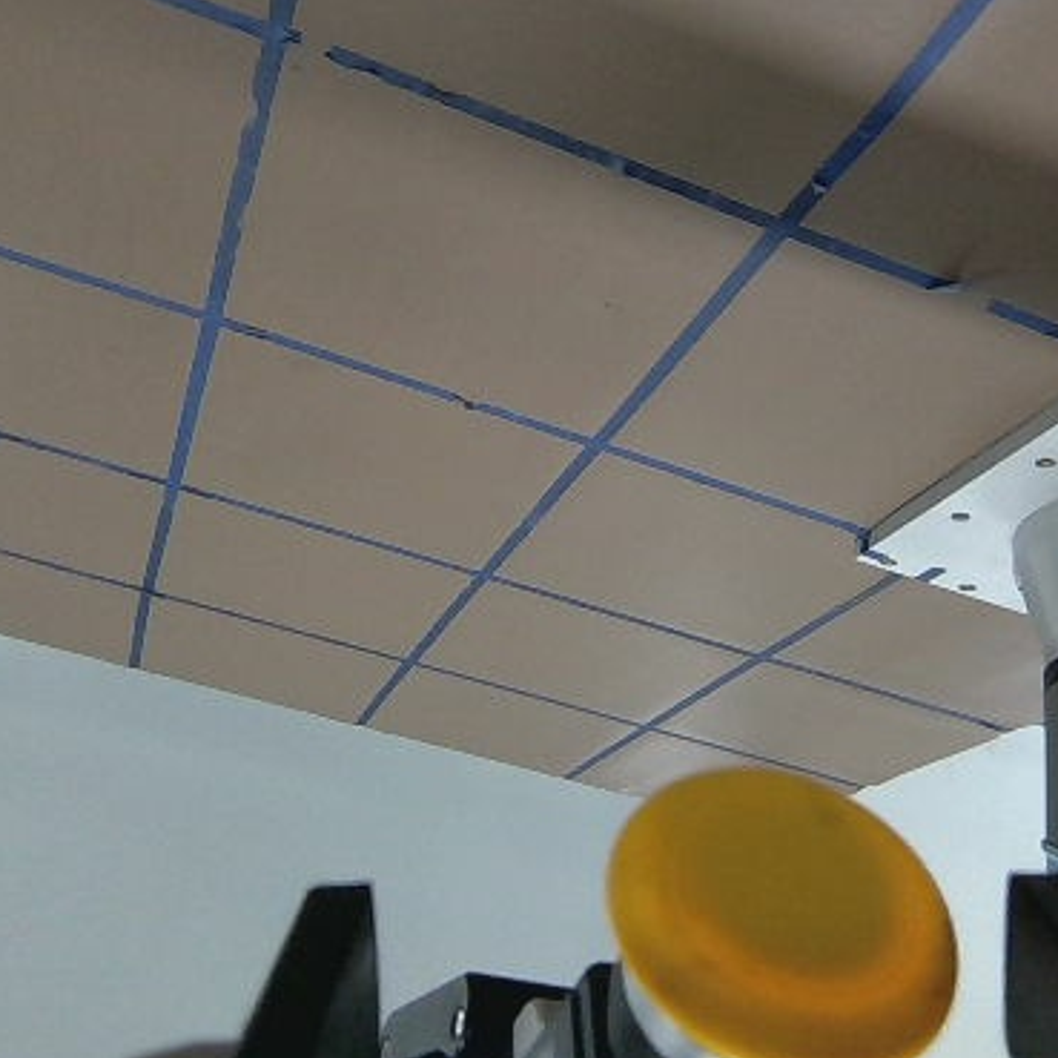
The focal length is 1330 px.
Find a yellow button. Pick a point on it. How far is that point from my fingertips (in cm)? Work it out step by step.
Where the fingertips would meet: at (686, 939), depth ~ 16.0 cm
Yellow button: at (784, 927), depth ~ 21.8 cm
Forward = object depth - fingertip depth = 21.8 - 16.0 = 5.8 cm
Right of the fingertips ~ 2.0 cm
Down from the fingertips ~ 1.9 cm
Straight-line distance = sqrt(forward**2 + right**2 + down**2) = sqrt(5.8**2 + 2.0**2 + 1.9**2) = 6.4 cm
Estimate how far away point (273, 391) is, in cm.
81.3
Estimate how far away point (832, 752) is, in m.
1.221
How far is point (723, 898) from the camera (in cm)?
22.1
